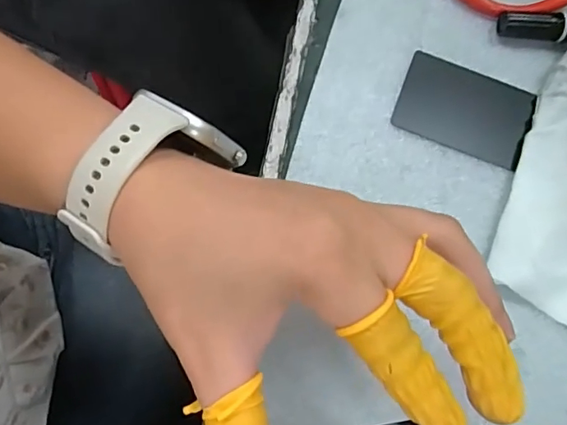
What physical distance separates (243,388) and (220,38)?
46.5 centimetres

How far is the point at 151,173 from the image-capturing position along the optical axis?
0.173 meters

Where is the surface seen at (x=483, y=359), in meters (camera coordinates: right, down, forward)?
(0.062, 0.046, 0.160)

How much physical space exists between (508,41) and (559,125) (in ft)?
0.201

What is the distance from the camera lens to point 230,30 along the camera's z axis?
551 millimetres

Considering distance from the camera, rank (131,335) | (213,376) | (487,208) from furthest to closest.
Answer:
1. (131,335)
2. (487,208)
3. (213,376)

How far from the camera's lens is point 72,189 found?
0.575 feet

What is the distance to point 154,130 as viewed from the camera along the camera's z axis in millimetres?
179

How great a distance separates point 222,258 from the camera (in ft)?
0.490

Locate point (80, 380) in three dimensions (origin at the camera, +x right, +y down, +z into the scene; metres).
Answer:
(-0.148, 0.123, 0.378)

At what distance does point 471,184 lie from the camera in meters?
0.287

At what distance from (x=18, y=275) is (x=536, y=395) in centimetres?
30.9

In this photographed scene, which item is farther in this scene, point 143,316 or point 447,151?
point 143,316

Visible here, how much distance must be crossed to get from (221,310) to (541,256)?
196mm

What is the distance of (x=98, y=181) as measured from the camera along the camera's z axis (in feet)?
0.570

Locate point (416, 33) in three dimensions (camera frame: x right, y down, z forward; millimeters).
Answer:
(80, -109, 313)

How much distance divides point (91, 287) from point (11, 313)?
0.078 metres

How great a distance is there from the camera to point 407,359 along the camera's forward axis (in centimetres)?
15.0

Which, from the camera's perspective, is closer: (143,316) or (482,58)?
(482,58)

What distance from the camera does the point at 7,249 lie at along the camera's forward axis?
0.343 metres

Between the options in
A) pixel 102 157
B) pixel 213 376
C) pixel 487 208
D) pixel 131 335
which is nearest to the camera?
pixel 213 376

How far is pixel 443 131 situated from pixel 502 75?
54mm

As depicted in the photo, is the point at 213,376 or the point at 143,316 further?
the point at 143,316
